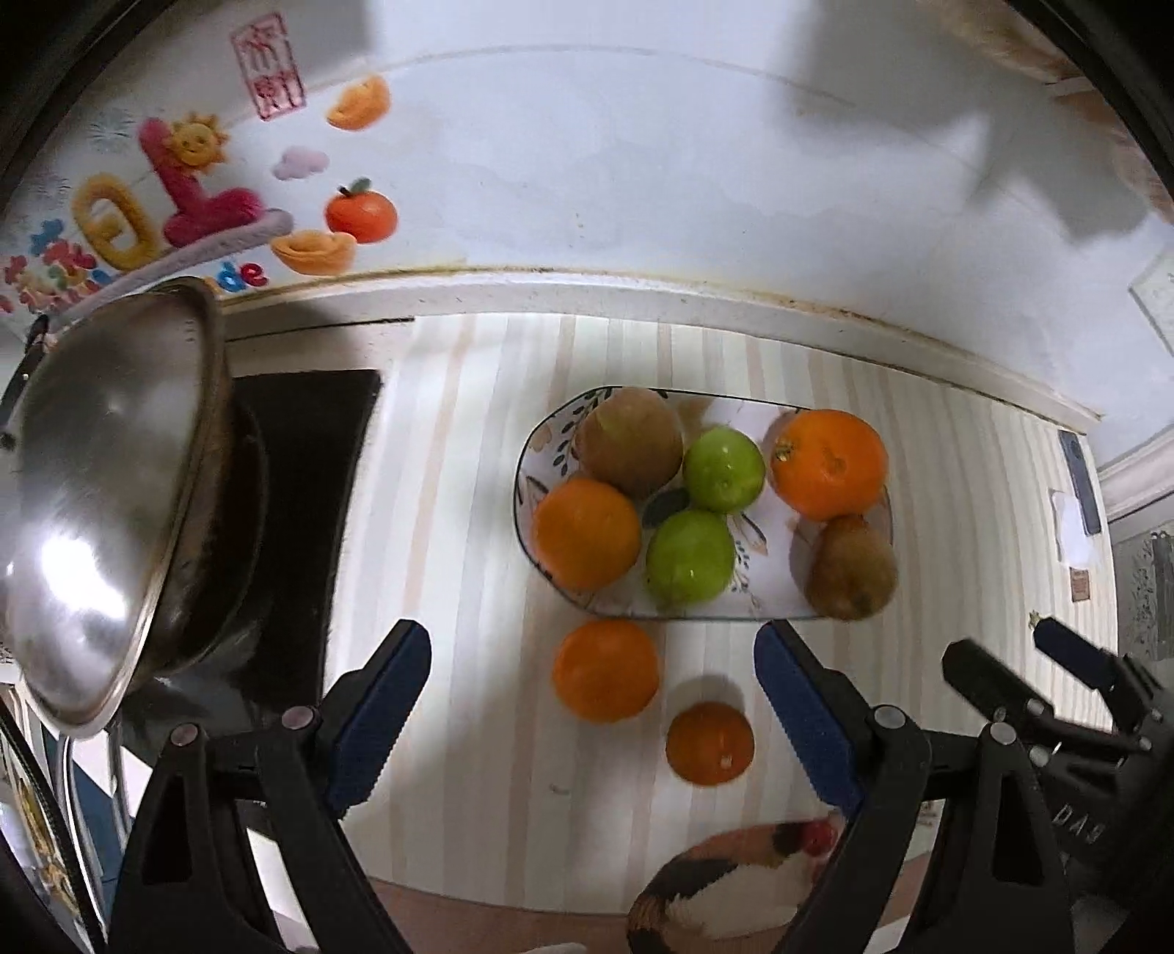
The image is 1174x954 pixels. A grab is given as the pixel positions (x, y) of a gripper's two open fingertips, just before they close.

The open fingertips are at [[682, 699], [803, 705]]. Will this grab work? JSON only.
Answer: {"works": false, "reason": "slips"}

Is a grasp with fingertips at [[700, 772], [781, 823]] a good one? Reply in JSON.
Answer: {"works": false, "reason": "finger_hits_object"}

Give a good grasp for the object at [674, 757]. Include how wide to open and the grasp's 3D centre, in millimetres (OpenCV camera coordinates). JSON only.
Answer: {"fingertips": [[666, 786], [740, 692]], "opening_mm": 74, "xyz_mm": [70, 147, 236]}

